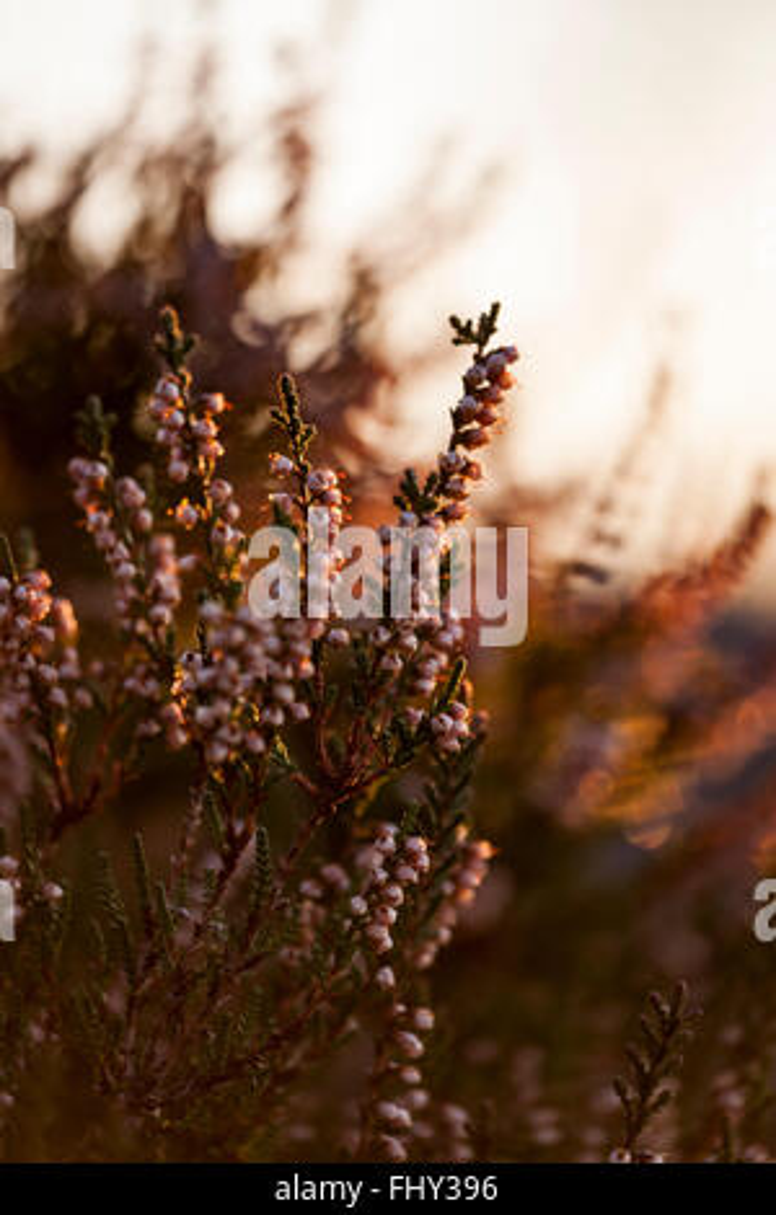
- true distance the heather sprig located at (653, 1066) to the cluster of buds located at (130, 549): 5.1in
- the cluster of buds located at (130, 549) major axis length: 1.2in
- the cluster of buds located at (130, 549) aperture needed: 0.4in
